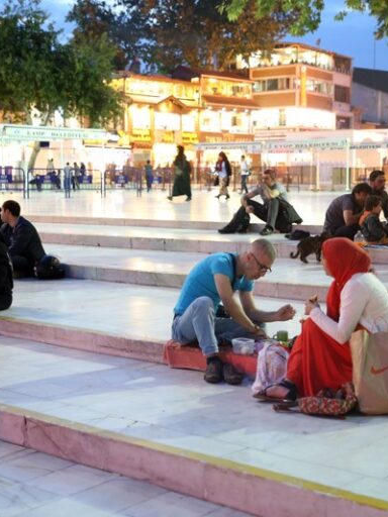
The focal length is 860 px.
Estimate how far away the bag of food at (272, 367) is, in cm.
571.5
